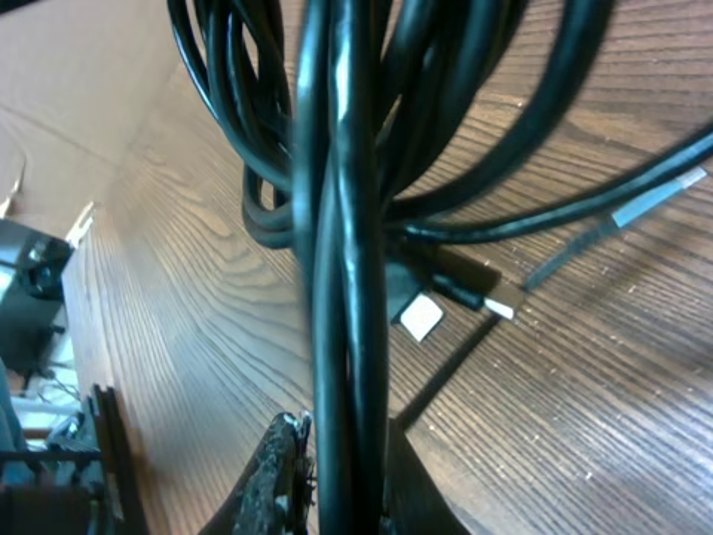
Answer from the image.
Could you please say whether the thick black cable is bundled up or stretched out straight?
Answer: It's mostly bundled up in loops.
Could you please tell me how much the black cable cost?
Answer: Sorry, the photo can't show its price.
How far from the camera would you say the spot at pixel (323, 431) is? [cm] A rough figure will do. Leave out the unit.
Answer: 7
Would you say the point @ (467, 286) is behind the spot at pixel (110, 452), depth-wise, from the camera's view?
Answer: no
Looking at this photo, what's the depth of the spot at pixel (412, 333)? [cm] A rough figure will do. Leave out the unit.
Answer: 25
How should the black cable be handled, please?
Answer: Grip it gently and avoid sharp kinks.
